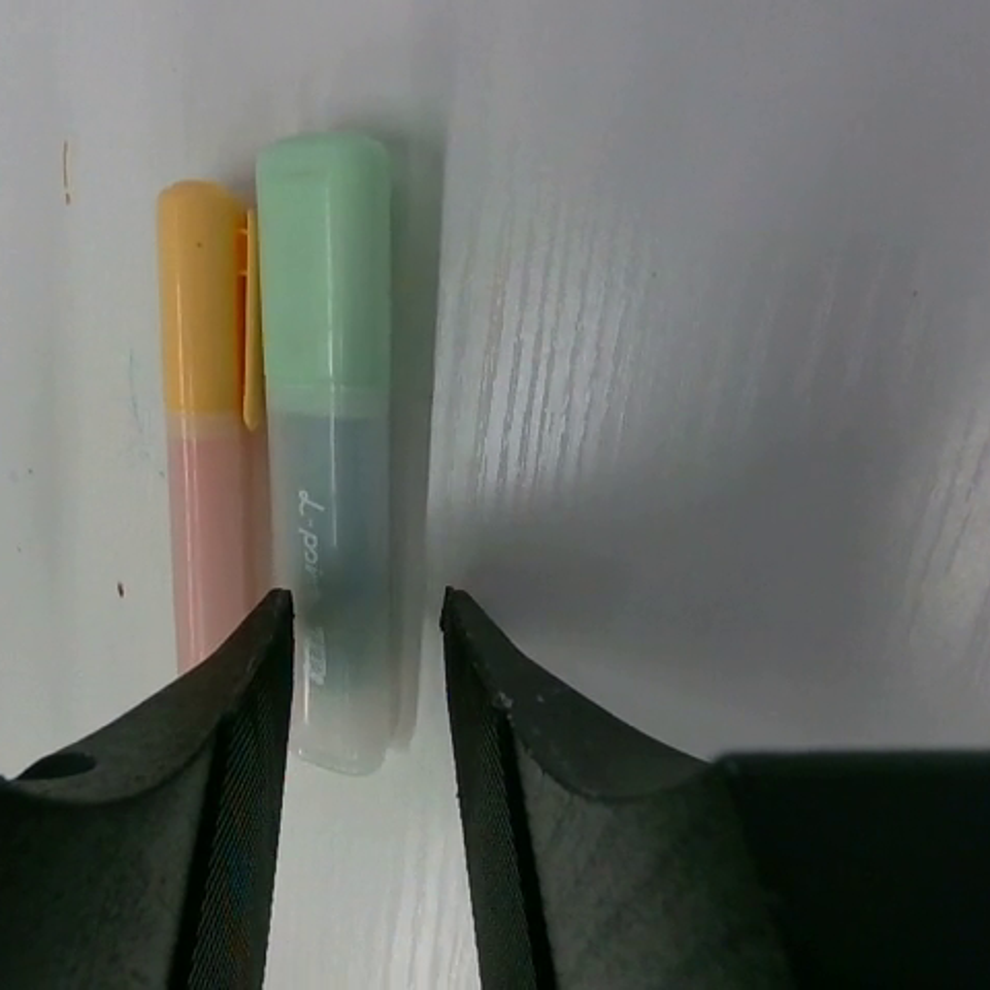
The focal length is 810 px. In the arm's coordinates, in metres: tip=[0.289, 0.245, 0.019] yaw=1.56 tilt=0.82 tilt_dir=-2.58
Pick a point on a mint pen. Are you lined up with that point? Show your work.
Mint pen: pixel (331, 475)
Going straight down, the gripper lands at: (369, 608)
Offset right in the picture ~ -0.005 m
Offset up in the picture ~ 0.026 m
Picture right, in the arm's axes = (cos(yaw), sin(yaw)) = (cos(1.56), sin(1.56)) = (0.011, 1.000)
Picture up, in the arm's axes = (-sin(yaw), cos(yaw)) = (-1.000, 0.011)
Move = offset right * picture right + offset up * picture up = -0.005 * (0.011, 1.000) + 0.026 * (-1.000, 0.011) = (-0.026, -0.005) m
Goal = tip + move = (0.289, 0.245) + (-0.026, -0.005) = (0.263, 0.240) m
Length of the move = sqrt((-0.026)**2 + (-0.005)**2) = 0.026 m
Lined up (within 0.02 m)? 0.026 >= 0.02, so no
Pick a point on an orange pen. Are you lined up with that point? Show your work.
Orange pen: pixel (209, 454)
Going straight down, the gripper lands at: (369, 608)
Offset right in the picture ~ -0.030 m
Offset up in the picture ~ 0.028 m
Picture right, in the arm's axes = (cos(yaw), sin(yaw)) = (cos(1.56), sin(1.56)) = (0.011, 1.000)
Picture up, in the arm's axes = (-sin(yaw), cos(yaw)) = (-1.000, 0.011)
Move = offset right * picture right + offset up * picture up = -0.030 * (0.011, 1.000) + 0.028 * (-1.000, 0.011) = (-0.028, -0.030) m
Goal = tip + move = (0.289, 0.245) + (-0.028, -0.030) = (0.261, 0.215) m
Length of the move = sqrt((-0.028)**2 + (-0.030)**2) = 0.041 m
Lined up (within 0.02 m)? 0.041 >= 0.02, so no
